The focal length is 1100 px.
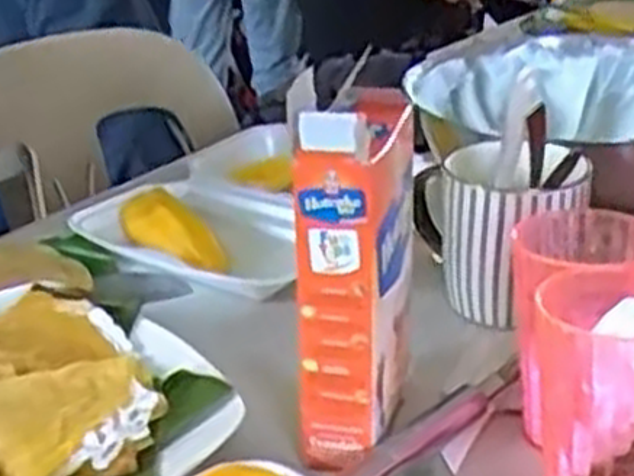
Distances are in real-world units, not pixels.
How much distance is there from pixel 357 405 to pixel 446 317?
17.8cm

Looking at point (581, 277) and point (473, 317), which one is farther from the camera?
point (473, 317)

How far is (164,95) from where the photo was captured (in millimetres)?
1294

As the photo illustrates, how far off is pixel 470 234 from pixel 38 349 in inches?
9.79

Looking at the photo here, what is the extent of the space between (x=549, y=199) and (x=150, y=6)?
4.588ft

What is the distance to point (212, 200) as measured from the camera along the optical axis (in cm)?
78.3

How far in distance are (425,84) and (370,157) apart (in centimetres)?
38.7

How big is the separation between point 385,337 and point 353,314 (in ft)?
0.099

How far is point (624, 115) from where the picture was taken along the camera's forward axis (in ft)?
2.818

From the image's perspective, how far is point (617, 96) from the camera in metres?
0.870

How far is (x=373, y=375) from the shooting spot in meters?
0.497

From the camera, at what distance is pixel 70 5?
179.2cm

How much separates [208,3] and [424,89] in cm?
196.6

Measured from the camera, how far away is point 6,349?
0.574m

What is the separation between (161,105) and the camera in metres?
1.305

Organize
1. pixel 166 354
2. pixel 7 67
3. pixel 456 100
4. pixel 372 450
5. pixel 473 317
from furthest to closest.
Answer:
pixel 7 67, pixel 456 100, pixel 473 317, pixel 166 354, pixel 372 450

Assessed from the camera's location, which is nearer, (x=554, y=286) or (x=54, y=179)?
(x=554, y=286)

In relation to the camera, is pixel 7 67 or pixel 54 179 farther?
pixel 54 179

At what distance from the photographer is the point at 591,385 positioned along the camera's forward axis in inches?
16.77

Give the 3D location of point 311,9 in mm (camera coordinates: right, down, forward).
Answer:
(-7, -295, 1430)

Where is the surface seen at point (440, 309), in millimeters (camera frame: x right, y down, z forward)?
(76, 44, 675)

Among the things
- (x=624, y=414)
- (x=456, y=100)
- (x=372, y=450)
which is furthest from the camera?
(x=456, y=100)

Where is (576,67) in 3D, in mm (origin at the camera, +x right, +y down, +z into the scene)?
(210, -138, 887)
